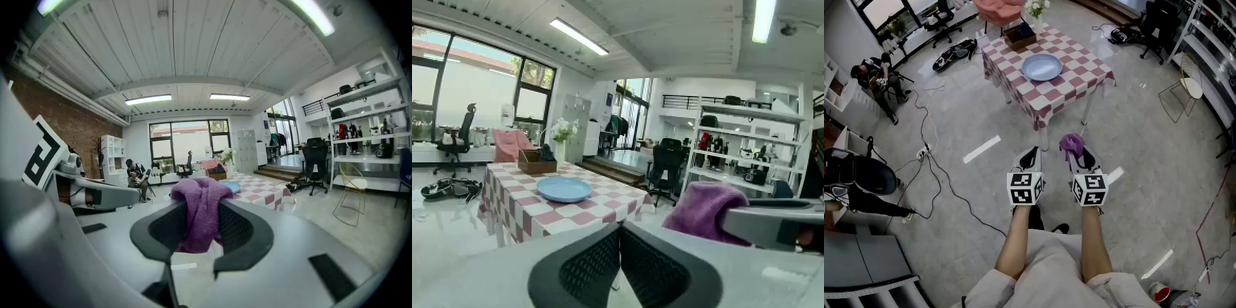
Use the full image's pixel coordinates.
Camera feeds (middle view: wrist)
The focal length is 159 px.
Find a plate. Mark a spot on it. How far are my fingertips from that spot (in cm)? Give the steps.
Where the fingertips would meet: at (631, 216), depth: about 11.0 cm
Plate: at (563, 187), depth: about 70.2 cm
Forward = object depth - fingertip depth = 70.2 - 11.0 = 59.2 cm
Right of the fingertips: about -27.3 cm
Down from the fingertips: about 15.4 cm
Total distance = sqrt(forward^2 + right^2 + down^2) = sqrt(59.2^2 + (-27.3)^2 + 15.4^2) = 67.0 cm
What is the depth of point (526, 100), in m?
3.465
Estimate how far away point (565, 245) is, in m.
0.070
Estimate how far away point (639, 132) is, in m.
5.948
